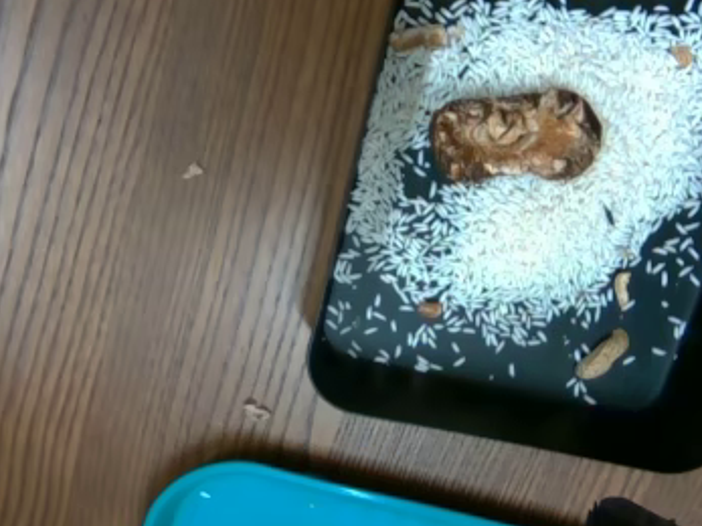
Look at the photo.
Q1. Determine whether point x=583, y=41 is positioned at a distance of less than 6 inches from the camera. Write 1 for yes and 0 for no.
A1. 0

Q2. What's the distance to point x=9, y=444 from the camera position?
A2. roughly 12.0 inches

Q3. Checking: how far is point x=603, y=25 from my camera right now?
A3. roughly 11.2 inches

